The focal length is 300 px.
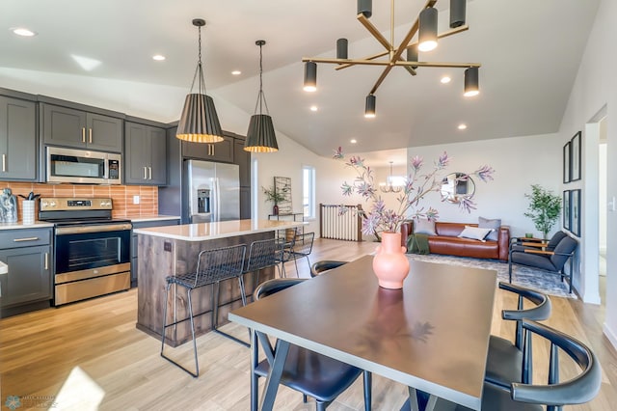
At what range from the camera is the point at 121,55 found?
3488mm

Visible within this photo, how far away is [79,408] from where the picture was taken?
1.78 metres

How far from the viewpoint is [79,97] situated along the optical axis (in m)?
3.98

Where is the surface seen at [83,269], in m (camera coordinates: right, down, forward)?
(-2.63, 0.75, 3.48)

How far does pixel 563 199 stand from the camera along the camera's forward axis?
5160 mm

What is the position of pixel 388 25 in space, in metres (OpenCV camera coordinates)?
(0.93, -2.07, 3.44)

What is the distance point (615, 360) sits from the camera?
92.4 inches

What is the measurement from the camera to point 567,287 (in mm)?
4191

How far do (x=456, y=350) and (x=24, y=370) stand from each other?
2.87m

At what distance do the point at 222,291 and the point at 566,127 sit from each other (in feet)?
19.9

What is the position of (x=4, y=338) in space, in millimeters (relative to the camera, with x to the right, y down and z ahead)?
(-2660, 1159, 2609)

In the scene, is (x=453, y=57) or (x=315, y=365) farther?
(x=453, y=57)

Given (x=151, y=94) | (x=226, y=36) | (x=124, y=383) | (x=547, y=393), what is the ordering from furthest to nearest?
(x=151, y=94)
(x=226, y=36)
(x=124, y=383)
(x=547, y=393)

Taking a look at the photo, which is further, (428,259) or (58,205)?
(428,259)

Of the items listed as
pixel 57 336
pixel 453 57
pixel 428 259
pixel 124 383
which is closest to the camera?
pixel 124 383

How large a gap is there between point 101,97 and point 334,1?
3468mm

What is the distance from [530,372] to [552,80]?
4672 mm

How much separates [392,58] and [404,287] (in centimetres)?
146

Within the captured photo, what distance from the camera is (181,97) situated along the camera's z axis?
5.09 meters

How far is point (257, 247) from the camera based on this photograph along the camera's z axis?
2.91 m

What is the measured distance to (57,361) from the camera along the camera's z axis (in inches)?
89.0

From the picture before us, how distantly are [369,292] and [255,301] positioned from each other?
555 millimetres

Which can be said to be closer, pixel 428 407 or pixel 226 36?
pixel 428 407
